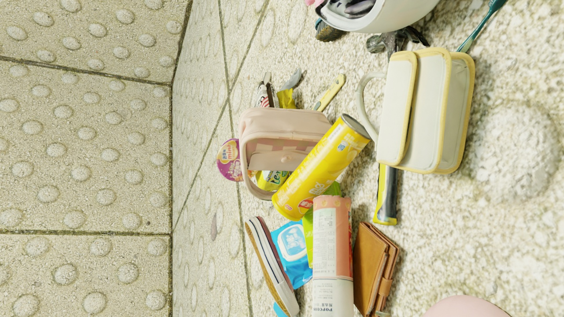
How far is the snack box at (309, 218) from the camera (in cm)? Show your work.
Opposite edges: (338, 183), (307, 261)
Physical size ≈ 16.1 cm
Size in pixels = √((338 - 307)² + (261 - 183)²) = 84 px
Focal length ≈ 400 px
Depth = focal length × physical size / size in pixels = 400 × 16.1 / 84 = 76.7 cm
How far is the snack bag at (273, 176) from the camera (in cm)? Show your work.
Opposite edges: (292, 88), (264, 190)
Physical size ≈ 26.7 cm
Size in pixels = √((292 - 264)² + (190 - 88)²) = 106 px
Depth = focal length × physical size / size in pixels = 400 × 26.7 / 106 = 100.8 cm
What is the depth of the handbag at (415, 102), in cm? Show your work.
Opposite edges: (422, 48), (422, 174)
Physical size ≈ 17.7 cm
Size in pixels = 174 - 48 = 126 px
Depth = focal length × physical size / size in pixels = 400 × 17.7 / 126 = 56.2 cm
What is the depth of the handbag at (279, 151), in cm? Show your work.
Opposite edges: (269, 107), (269, 200)
Physical size ≈ 20.1 cm
Size in pixels = 200 - 107 = 93 px
Depth = focal length × physical size / size in pixels = 400 × 20.1 / 93 = 86.5 cm
